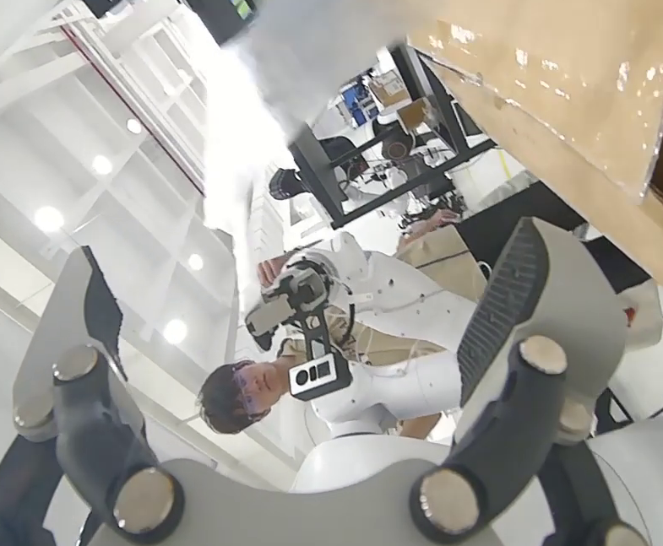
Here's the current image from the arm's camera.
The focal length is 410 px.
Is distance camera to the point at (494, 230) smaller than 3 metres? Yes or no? yes
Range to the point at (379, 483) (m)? Around 0.066 metres.
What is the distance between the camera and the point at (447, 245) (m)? Roughly 1.121 metres.
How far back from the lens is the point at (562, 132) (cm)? Around 17.4 centimetres.
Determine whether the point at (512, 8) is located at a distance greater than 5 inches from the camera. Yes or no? yes
